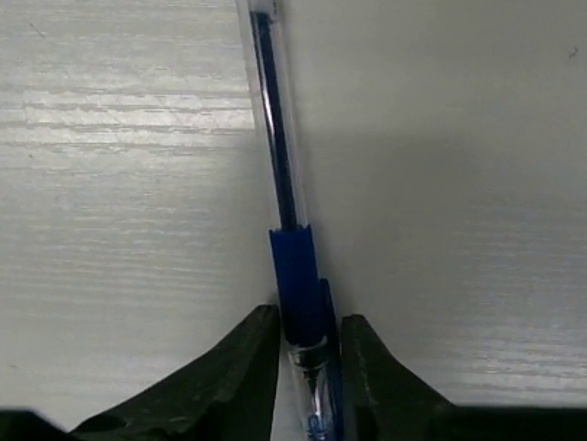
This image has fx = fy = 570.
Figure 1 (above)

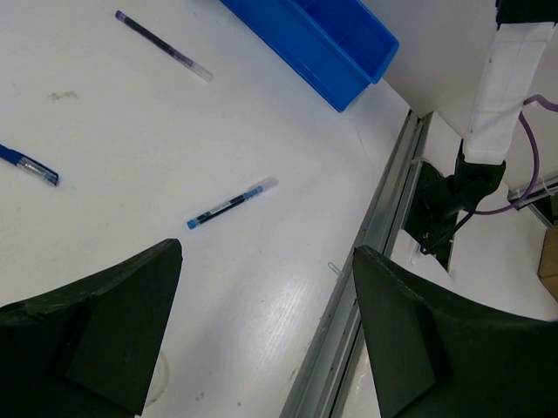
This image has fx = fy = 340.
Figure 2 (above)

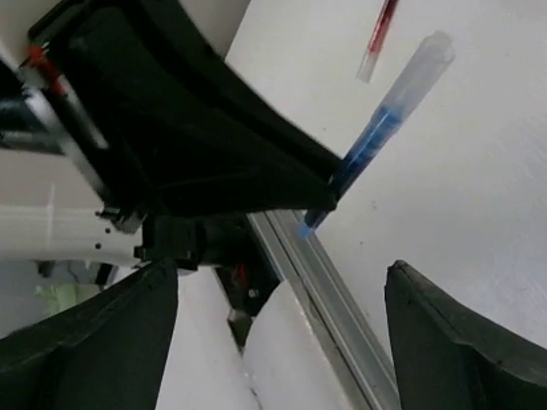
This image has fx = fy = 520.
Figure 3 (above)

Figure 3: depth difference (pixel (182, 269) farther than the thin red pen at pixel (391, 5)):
128 millimetres
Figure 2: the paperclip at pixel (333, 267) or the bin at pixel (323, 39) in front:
The paperclip
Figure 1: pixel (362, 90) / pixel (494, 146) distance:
35 millimetres
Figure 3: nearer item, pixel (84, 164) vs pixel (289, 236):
Pixel (84, 164)
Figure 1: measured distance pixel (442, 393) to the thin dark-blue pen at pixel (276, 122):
85 millimetres
